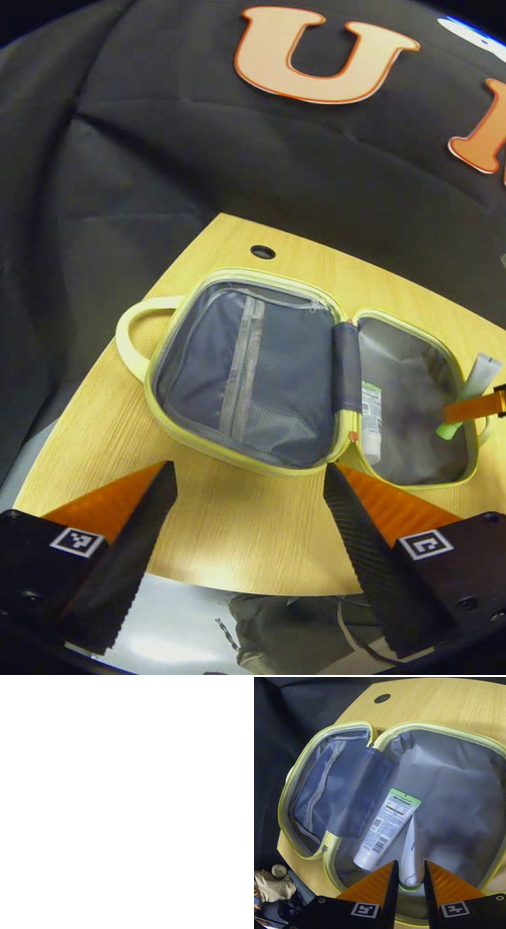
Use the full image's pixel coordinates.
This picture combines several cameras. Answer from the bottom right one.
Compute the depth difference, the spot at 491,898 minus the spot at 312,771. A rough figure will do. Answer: -31 cm.
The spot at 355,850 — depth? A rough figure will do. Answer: 24 cm.
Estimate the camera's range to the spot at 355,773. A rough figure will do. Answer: 23 cm.
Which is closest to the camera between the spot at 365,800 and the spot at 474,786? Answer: The spot at 474,786.
